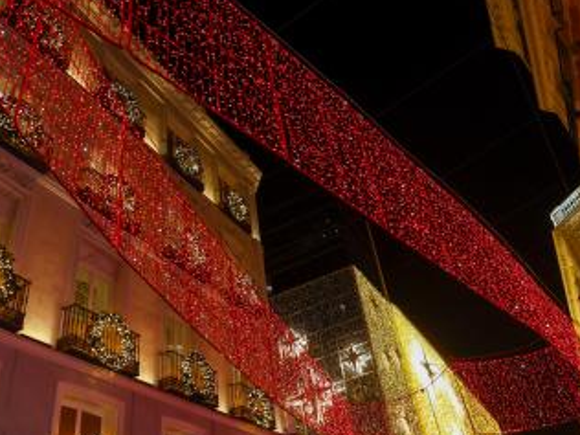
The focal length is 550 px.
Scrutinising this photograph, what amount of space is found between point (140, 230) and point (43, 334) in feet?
15.2

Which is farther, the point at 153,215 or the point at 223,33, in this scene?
the point at 153,215

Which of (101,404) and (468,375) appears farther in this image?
(468,375)

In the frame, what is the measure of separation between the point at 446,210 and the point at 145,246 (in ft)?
25.4

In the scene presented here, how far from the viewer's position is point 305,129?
961cm

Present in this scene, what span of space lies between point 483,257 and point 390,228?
5085 mm

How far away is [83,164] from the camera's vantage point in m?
13.3

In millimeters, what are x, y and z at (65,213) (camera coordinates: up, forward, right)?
(62, 12305, -5129)

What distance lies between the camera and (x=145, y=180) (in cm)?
1544

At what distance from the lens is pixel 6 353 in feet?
30.5

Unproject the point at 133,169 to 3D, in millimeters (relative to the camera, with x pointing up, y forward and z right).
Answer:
(1278, 14971, -4321)

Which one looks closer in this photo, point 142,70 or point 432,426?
point 142,70

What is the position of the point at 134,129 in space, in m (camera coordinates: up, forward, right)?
(2.39, 15.12, -4.29)

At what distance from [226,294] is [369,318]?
1352cm

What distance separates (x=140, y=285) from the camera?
13822mm

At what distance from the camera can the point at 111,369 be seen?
10.9m

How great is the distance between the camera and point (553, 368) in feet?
73.0

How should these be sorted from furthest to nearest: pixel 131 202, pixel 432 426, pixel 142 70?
1. pixel 432 426
2. pixel 142 70
3. pixel 131 202

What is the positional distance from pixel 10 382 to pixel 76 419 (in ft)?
5.83

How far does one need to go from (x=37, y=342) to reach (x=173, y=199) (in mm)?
7049

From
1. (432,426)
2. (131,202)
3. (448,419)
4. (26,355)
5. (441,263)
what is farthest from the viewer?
(448,419)

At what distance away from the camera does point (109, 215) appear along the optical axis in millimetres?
12532

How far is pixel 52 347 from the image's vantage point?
10030 millimetres
